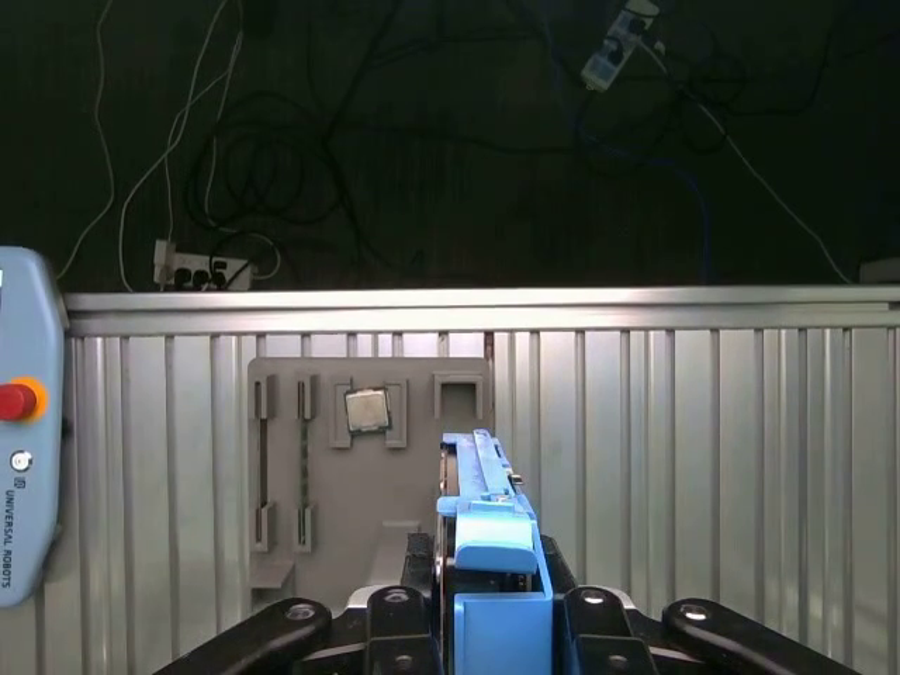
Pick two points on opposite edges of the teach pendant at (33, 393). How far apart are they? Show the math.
Real span ≈ 28.3 cm
Edge pixels: (33, 252), (33, 592)
Span in the image = 592 - 252 = 340 px
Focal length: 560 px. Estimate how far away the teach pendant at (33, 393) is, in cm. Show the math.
Distance = focal length × real span / span in the image = 560 × 28.3 / 340 = 46.6 cm
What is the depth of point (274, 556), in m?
0.474
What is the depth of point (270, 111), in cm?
132.0
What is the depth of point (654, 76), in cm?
132.4
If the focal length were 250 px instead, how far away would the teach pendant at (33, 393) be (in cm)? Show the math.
Distance = focal length × real span / span in the image = 250 × 28.3 / 340 = 20.8 cm
